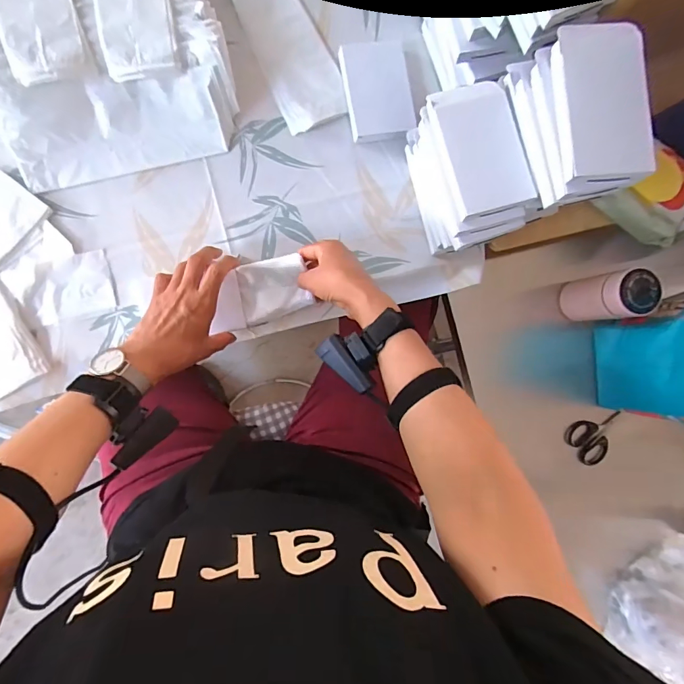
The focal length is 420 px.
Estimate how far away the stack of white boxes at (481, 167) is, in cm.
52.2
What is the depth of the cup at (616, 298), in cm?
59.6
